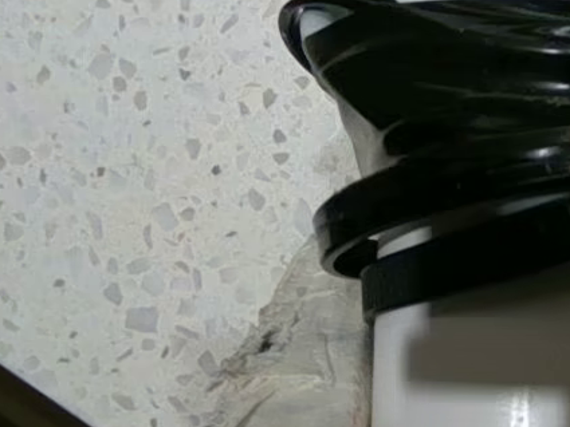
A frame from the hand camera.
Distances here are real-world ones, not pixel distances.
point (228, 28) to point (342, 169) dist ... 3.0 cm
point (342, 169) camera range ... 14.4 cm
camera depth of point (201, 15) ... 15.1 cm
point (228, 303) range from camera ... 15.0 cm
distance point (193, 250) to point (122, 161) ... 1.9 cm
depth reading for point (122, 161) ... 15.6 cm
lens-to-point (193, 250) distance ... 15.2 cm
